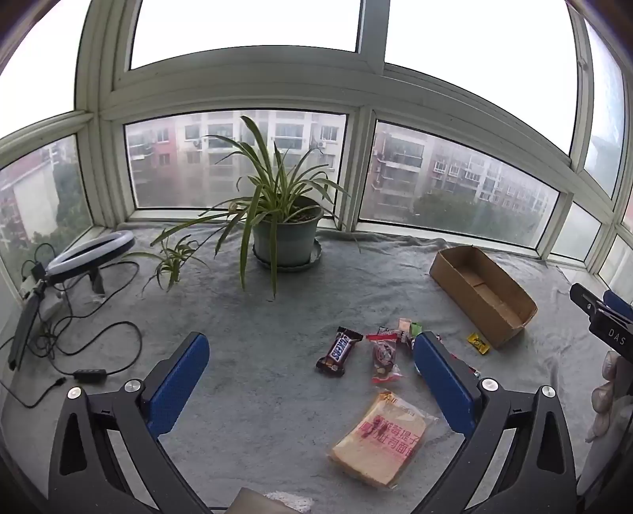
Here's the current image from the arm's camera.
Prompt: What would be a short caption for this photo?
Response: Snacks and a potted plant by windows

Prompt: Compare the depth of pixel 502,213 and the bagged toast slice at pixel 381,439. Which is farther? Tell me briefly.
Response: Pixel 502,213 is more distant.

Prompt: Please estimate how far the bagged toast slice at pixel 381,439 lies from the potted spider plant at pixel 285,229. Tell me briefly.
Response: Estimated: 359 mm.

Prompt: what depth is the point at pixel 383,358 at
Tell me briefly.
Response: Looks like 318 mm.

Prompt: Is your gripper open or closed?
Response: Your gripper is open, with its two blue-padded jaws spread apart.

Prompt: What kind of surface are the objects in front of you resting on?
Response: A grey, wrinkled cloth

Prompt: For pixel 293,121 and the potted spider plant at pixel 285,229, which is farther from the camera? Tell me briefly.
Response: The more distant is pixel 293,121.

